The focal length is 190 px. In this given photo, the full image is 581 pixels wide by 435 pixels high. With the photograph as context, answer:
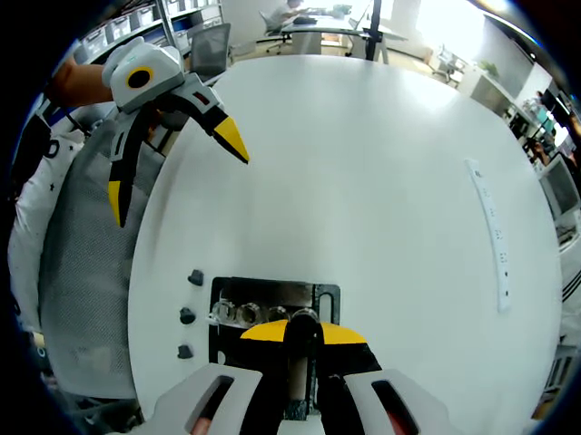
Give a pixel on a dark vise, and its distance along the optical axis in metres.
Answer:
(218, 350), 0.167 metres

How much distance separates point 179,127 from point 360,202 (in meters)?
1.08

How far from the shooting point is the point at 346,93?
1.062ft

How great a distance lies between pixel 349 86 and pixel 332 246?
0.38 meters

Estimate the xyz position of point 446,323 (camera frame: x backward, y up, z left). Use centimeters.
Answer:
(-17.0, -11.8, -18.5)

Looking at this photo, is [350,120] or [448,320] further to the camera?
[350,120]

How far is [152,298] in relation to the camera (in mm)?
189

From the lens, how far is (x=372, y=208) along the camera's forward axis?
0.743ft

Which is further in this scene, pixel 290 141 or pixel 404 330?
pixel 290 141

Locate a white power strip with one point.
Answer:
[496, 231]

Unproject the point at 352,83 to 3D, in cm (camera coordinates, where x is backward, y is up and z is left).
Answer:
(-34.5, 34.6, -12.4)

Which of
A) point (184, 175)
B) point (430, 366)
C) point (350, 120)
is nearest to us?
point (430, 366)

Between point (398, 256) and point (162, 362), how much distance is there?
0.33m

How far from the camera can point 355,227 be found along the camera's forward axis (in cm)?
21.9

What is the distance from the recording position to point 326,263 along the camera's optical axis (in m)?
0.20

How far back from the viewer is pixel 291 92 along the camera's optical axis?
12.82 inches

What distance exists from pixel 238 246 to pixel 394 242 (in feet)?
0.60

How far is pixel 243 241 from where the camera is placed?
0.22 metres

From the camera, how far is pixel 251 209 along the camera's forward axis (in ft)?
0.75
